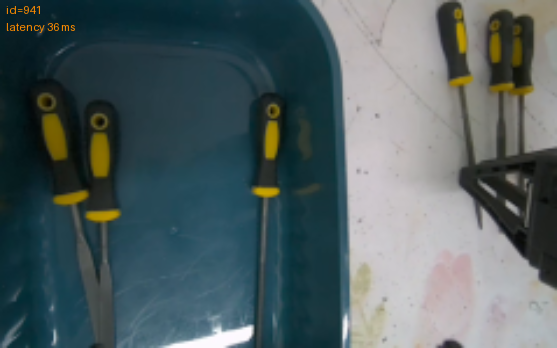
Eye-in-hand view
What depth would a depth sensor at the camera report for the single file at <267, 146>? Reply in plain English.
Looks like 8.4 inches.

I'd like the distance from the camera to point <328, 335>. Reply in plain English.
Point <328, 335> sits about 7.6 inches away.

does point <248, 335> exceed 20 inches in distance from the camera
No

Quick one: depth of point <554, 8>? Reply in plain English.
Its depth is about 12.8 inches.

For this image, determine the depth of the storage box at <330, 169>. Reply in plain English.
About 7.0 inches.

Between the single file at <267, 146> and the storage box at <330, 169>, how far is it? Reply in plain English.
Around 2.0 inches, point to point.

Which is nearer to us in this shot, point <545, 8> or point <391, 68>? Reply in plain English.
Point <391, 68> is closer to the camera.

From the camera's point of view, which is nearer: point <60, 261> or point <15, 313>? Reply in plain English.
That's point <15, 313>.

